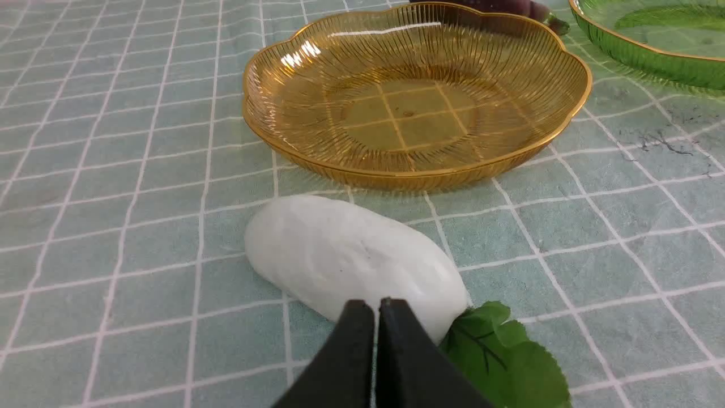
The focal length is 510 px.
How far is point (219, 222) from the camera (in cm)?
32.5
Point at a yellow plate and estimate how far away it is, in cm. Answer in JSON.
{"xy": [411, 97], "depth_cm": 41.8}
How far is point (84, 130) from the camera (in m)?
0.421
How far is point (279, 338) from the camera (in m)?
0.258
